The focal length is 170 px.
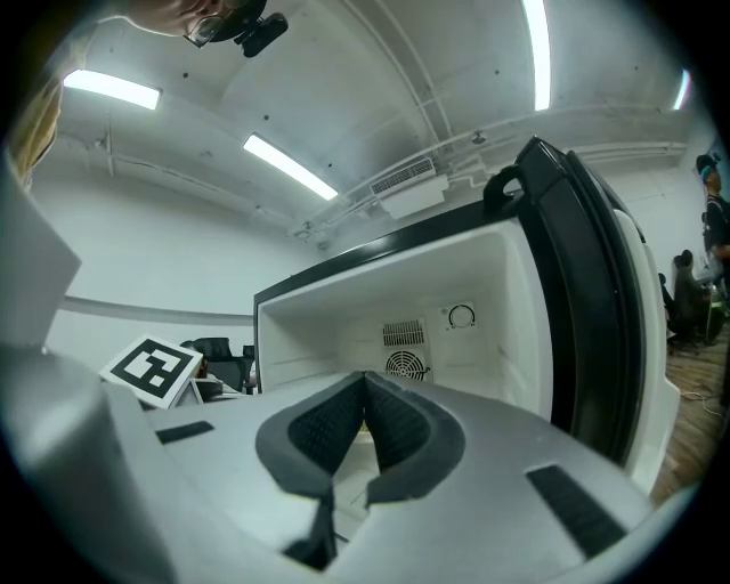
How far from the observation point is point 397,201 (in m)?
2.276

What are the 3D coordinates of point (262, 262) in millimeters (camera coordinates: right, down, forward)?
(-1640, -428, 2502)

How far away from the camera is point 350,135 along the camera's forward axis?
5.653 ft

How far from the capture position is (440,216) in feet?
0.395

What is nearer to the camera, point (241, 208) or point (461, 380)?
point (461, 380)

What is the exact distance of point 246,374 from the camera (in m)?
1.142

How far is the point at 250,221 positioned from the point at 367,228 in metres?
2.088

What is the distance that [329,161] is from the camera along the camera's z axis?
2.072 m

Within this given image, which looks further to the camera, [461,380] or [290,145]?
[290,145]

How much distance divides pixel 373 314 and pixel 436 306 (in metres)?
0.138

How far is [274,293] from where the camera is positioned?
252 millimetres

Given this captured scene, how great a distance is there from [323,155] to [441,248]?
2652 millimetres

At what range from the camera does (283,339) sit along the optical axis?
30.3 centimetres

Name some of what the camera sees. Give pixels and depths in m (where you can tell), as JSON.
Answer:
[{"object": "open fridge", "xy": [406, 365], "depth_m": 0.312}, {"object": "open door", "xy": [589, 308]}]

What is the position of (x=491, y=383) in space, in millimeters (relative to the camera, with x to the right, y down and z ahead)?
(206, 155, 224)

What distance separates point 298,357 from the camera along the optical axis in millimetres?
318

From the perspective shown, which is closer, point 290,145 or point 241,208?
point 290,145

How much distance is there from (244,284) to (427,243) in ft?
9.004
